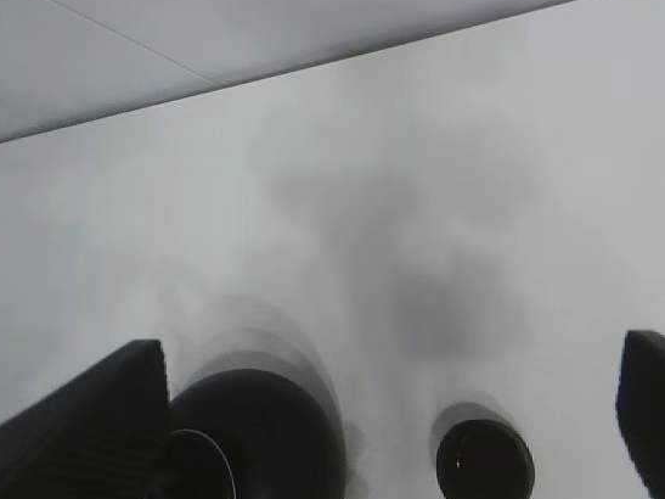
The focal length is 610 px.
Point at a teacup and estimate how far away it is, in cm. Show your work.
Location: (484, 470)
Edge pixels: (436, 471), (530, 453)
Apparent size = √((530 − 436)² + (471 − 453)²) = 96 px
Actual size ≈ 5.2 cm
Depth = focal length × actual size ÷ apparent size = 610 × 5.2 ÷ 96 = 33.0 cm
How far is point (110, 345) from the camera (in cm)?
48.5
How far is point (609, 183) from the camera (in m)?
0.347
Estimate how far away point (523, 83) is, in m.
0.381
